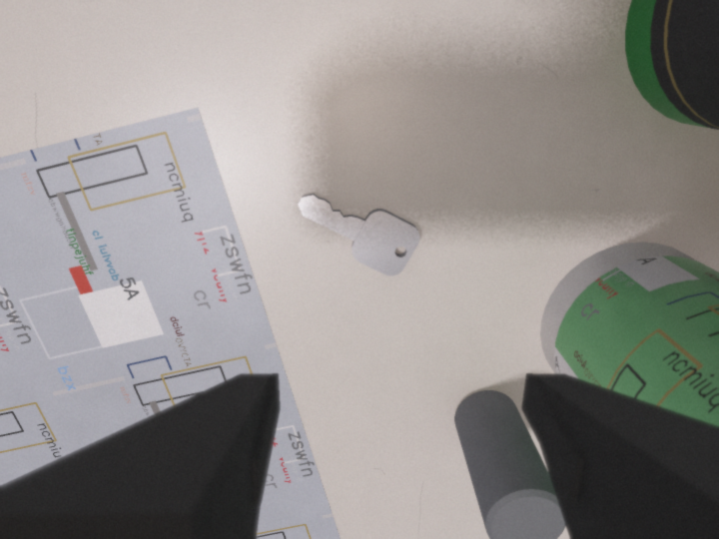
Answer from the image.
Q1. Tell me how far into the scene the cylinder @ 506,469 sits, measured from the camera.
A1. 0.166 m

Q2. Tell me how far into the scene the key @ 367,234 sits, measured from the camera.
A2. 0.181 m

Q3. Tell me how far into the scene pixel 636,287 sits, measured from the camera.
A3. 0.160 m

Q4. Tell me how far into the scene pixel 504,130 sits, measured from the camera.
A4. 0.173 m

